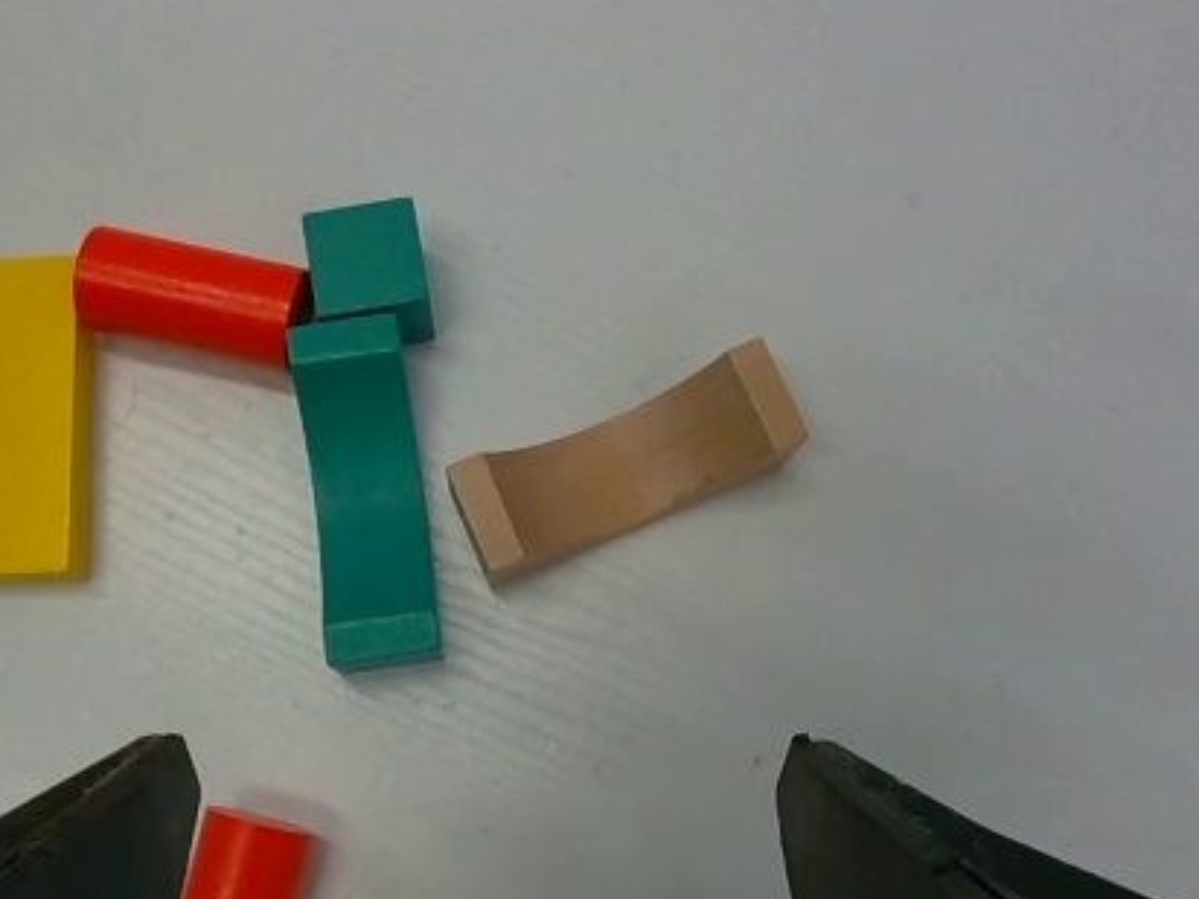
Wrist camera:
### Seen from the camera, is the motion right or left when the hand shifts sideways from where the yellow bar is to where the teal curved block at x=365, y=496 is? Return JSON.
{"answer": "right"}

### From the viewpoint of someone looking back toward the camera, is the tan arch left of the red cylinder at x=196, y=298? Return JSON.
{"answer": "yes"}

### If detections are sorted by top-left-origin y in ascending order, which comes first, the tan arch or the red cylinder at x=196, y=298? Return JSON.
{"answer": "the red cylinder"}

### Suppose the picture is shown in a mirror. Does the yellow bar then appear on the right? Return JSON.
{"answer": "yes"}

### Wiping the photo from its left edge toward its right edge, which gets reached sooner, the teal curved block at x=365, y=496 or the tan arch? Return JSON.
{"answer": "the teal curved block"}

